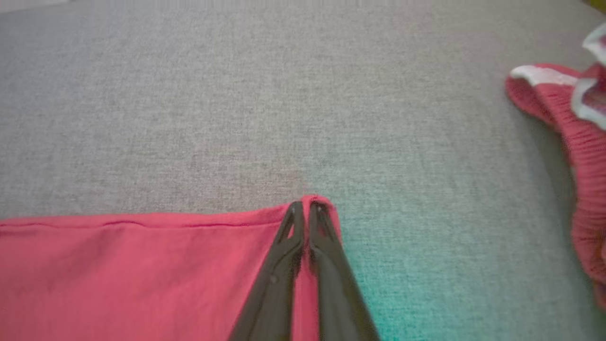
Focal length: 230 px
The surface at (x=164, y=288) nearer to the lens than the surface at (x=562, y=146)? yes
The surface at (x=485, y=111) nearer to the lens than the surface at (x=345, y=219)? no
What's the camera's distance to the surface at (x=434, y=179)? around 4.7 inches
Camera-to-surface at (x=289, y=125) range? around 5.0 inches
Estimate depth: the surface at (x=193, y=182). around 4.6 inches
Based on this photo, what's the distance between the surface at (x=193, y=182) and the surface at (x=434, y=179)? around 4.8 inches
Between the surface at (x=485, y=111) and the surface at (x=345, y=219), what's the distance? around 4.2 inches
